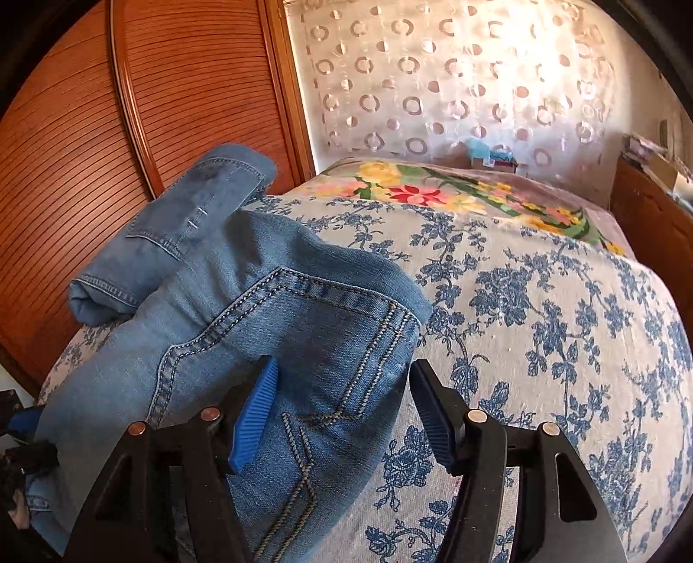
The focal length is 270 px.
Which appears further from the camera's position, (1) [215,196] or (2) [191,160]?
(2) [191,160]

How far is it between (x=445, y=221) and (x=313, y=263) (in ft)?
0.57

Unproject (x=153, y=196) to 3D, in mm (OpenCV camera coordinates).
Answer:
(-566, -294, 618)

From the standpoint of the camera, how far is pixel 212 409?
2.91 inches

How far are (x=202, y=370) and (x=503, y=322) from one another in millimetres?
177

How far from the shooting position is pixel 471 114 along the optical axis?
4.223 ft

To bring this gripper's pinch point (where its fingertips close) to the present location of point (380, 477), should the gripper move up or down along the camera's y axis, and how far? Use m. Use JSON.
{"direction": "down", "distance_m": 0.047}

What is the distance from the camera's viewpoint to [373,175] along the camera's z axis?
1027 mm

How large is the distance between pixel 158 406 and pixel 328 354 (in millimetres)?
86

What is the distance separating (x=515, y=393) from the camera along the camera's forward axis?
0.398 ft

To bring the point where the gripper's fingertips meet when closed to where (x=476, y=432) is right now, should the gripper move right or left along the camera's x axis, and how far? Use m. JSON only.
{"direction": "right", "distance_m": 0.038}

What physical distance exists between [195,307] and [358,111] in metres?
1.98

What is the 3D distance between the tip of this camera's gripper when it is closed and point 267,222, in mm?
88

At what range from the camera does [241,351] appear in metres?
0.12

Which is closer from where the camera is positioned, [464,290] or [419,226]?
[464,290]

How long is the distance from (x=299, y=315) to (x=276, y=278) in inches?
0.93

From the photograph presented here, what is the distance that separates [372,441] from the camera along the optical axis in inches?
3.67

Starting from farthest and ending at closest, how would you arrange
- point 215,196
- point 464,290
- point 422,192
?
1. point 422,192
2. point 215,196
3. point 464,290

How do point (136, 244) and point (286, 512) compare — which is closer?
point (286, 512)

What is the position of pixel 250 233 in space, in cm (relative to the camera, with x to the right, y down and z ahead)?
(-5.1, -3.4, 13.8)

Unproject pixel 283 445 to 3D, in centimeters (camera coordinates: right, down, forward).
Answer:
(-2.3, 5.7, 9.0)

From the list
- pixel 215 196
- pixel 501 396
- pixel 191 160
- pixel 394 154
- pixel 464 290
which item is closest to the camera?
pixel 501 396

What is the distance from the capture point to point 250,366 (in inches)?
4.39

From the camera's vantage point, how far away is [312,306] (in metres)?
0.12

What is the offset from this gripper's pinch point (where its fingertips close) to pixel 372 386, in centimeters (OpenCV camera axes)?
(1.0, -0.1, -2.8)

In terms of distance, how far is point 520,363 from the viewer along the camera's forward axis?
133 millimetres

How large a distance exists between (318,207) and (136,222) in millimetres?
235
